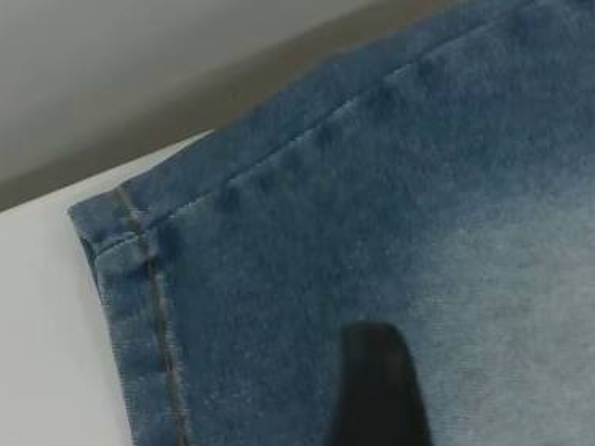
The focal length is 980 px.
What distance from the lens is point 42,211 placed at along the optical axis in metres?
0.317

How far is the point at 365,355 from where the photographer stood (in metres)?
0.116

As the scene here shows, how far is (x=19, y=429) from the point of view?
28.8cm

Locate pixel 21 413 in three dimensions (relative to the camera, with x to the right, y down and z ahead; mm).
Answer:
(-82, 56, 290)

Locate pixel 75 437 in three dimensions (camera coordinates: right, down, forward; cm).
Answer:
(-6.4, 6.2, 28.6)

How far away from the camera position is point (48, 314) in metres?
0.302

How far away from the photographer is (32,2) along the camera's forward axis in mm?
337

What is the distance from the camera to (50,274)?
1.009 ft

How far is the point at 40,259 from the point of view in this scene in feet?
1.017

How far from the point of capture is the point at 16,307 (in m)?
0.304

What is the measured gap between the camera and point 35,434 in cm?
28.7
